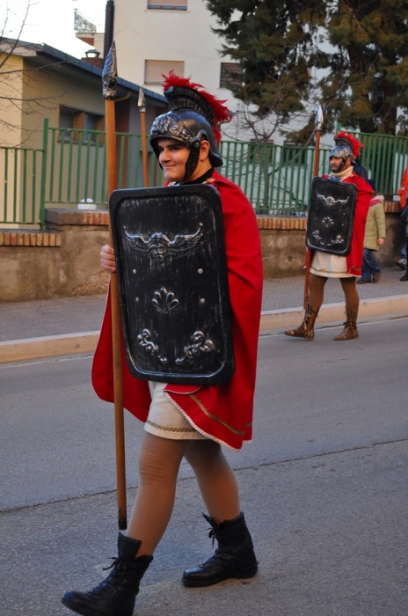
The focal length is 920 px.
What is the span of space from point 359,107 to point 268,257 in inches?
241

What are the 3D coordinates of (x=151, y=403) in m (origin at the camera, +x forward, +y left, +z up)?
(3.44, 0.19, -0.36)

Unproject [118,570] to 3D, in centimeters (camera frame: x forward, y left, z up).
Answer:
(332, 31, -94)

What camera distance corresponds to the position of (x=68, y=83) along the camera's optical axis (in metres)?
18.5

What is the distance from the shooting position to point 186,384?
3279mm

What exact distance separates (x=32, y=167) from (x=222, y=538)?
28.7ft

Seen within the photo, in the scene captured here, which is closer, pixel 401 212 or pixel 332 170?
pixel 332 170

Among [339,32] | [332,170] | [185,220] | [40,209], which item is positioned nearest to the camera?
[185,220]

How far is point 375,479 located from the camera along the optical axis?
5.05m

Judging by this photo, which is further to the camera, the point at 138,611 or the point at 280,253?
the point at 280,253

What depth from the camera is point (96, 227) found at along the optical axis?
1185 centimetres

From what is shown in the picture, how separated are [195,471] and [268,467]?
5.77ft

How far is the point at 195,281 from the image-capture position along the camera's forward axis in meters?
3.23

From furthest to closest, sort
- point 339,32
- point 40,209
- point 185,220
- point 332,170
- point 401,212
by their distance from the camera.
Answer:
point 339,32 > point 401,212 > point 40,209 > point 332,170 > point 185,220

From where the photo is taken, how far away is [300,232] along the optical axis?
44.9 feet

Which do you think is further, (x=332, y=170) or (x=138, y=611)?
(x=332, y=170)

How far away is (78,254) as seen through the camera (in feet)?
38.7

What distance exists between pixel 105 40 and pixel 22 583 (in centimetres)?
1347

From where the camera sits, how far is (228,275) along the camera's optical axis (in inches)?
127

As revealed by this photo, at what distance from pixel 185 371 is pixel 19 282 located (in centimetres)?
841

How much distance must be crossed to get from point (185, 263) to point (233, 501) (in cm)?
100

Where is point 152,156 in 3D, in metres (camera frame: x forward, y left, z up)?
(13.22, 0.74, 2.17)

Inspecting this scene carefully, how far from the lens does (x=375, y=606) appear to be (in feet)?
11.4
